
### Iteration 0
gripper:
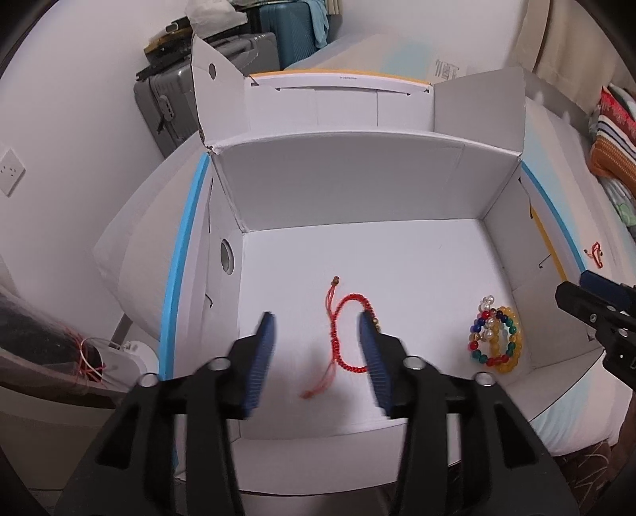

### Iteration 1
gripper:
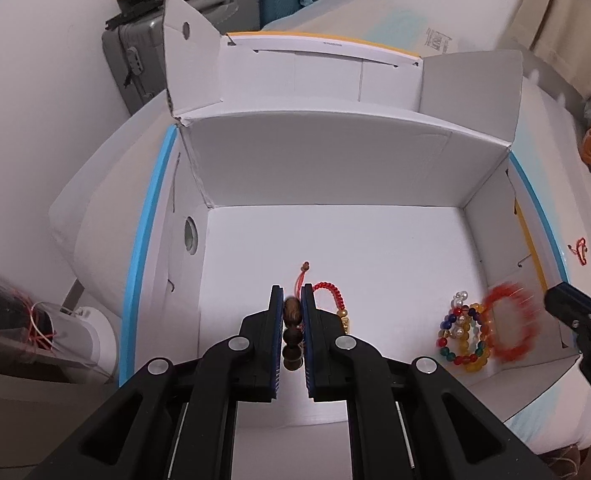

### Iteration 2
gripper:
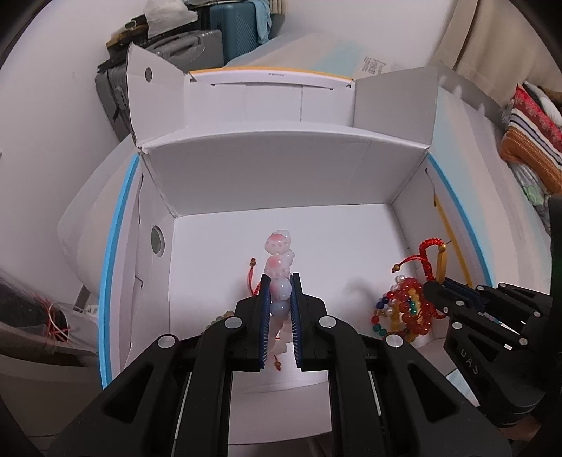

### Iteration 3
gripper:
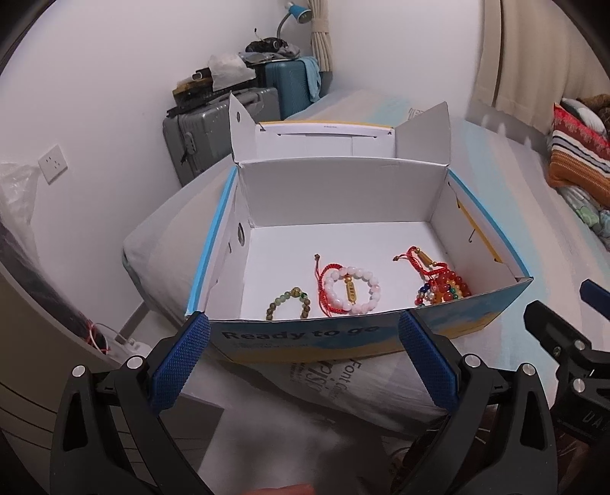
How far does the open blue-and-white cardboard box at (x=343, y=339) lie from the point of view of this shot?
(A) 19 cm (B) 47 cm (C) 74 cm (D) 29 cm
A
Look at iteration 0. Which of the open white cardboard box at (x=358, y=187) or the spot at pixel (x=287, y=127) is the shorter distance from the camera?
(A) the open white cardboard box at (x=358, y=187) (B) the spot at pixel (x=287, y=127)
A
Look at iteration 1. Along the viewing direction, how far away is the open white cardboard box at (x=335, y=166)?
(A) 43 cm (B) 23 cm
B
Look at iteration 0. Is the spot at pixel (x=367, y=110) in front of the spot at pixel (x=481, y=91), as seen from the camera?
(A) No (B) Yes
A
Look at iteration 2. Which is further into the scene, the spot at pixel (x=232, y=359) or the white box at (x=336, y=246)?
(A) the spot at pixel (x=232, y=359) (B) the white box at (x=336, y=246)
B
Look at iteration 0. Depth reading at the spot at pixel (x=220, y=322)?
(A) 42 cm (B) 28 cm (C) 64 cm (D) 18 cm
D
